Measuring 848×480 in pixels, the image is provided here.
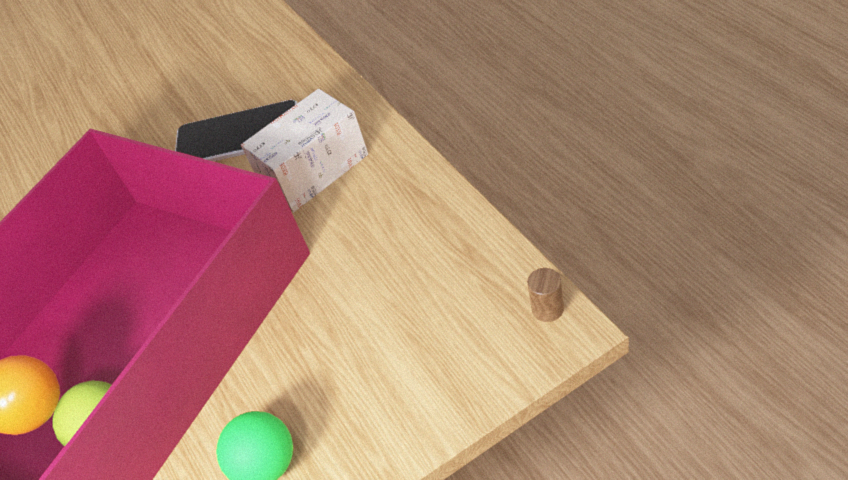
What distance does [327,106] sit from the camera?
39.04 inches

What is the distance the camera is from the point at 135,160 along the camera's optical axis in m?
0.97

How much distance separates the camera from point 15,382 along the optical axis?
0.76m

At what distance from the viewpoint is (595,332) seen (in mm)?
818

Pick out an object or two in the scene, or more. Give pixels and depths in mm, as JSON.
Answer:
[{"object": "box", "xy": [307, 147], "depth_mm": 958}, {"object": "phone", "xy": [227, 131], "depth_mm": 1097}]

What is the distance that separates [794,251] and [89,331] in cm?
127.9

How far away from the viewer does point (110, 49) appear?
1282 millimetres

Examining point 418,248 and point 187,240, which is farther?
point 187,240

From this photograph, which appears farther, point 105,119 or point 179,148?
point 105,119

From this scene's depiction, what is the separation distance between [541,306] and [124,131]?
642 mm

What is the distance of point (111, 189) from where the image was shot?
3.324 ft

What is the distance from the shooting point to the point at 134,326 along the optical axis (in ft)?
3.04

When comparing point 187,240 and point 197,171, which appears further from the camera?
point 187,240

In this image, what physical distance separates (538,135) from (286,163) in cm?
111.1

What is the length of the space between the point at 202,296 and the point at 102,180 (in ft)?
0.92

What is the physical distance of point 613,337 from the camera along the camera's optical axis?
81.1 cm

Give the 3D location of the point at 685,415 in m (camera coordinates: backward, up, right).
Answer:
(-1.474, -0.298, 0.445)

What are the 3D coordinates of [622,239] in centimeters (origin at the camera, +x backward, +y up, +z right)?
(-173.7, 0.1, 39.8)
